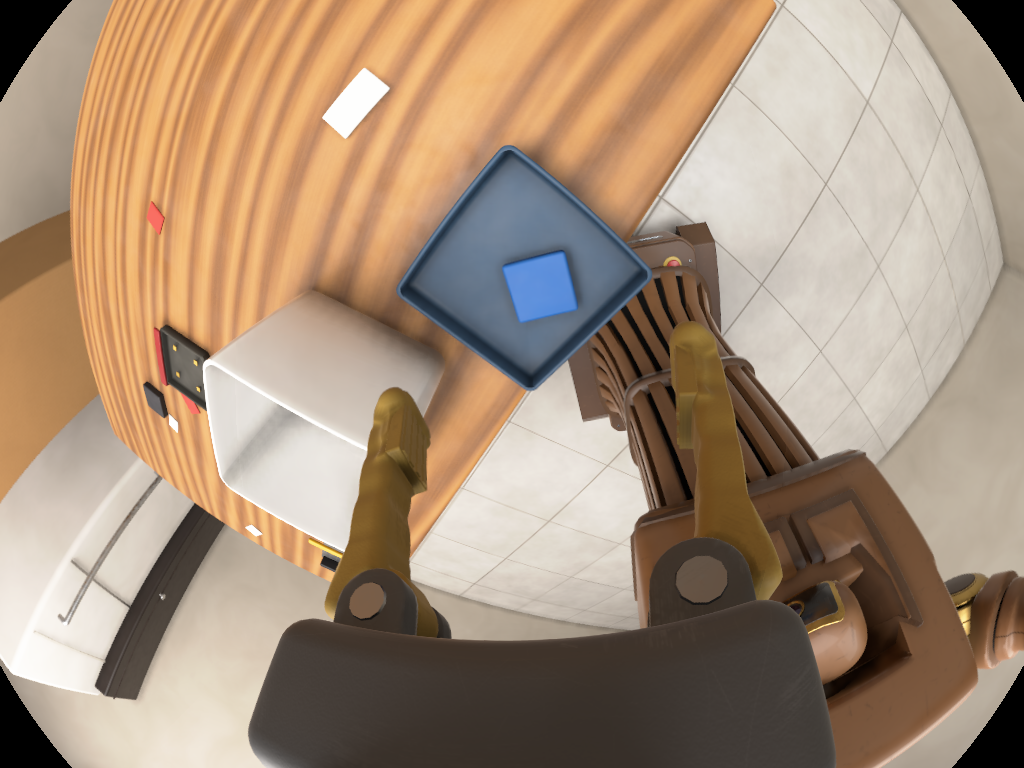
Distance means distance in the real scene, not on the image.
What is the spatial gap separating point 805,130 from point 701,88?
1.038 m

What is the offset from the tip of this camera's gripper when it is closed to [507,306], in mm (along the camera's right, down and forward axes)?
(-15, -64, 150)

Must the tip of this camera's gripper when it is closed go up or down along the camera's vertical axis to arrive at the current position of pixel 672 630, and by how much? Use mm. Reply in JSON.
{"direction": "down", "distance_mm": 31}

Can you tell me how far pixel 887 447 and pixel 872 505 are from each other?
7.110 ft

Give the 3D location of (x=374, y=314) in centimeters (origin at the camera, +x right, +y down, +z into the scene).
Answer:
(-12.5, -6.3, 30.0)

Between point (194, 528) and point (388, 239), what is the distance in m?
2.107

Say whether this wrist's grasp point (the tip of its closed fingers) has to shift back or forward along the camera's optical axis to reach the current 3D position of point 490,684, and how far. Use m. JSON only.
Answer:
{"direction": "back", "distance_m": 0.103}

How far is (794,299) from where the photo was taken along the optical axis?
915 millimetres

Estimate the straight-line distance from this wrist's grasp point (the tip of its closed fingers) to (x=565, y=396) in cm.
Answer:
107.7

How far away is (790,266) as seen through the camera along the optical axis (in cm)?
85.9

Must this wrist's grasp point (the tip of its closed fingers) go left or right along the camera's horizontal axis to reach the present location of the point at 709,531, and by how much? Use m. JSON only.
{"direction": "right", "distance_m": 0.027}

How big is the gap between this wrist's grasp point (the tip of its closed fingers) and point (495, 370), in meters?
0.190

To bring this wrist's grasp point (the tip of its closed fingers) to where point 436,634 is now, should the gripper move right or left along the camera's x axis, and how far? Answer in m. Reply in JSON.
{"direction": "left", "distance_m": 0.028}

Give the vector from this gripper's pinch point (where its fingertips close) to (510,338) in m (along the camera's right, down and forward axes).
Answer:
(-0.012, -0.039, 0.166)

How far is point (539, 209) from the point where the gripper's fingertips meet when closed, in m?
0.168

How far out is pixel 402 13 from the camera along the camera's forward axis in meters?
0.153

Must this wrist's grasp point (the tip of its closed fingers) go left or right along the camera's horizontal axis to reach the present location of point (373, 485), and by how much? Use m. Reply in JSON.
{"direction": "left", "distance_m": 0.052}

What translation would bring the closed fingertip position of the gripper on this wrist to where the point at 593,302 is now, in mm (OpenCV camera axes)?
(56, -67, 142)

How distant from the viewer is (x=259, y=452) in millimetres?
295

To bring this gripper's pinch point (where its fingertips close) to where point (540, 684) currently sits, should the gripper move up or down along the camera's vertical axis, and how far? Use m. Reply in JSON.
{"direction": "down", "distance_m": 0.035}
